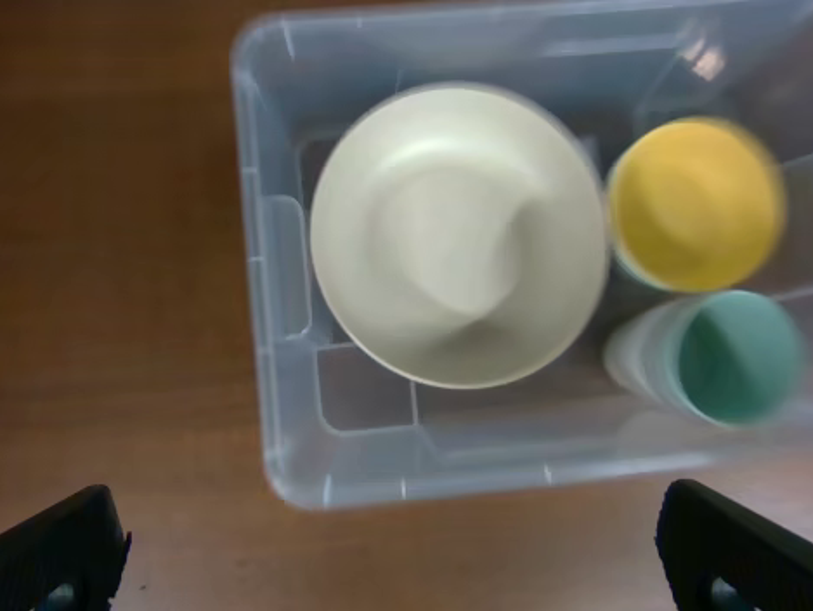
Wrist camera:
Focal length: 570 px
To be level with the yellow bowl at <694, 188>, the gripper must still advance 35.8 centimetres.
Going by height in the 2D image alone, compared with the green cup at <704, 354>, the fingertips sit lower.
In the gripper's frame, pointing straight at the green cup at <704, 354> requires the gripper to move down.
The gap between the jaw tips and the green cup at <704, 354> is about 37.3 centimetres.
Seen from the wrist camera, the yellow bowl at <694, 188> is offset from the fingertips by 22.8 centimetres right.
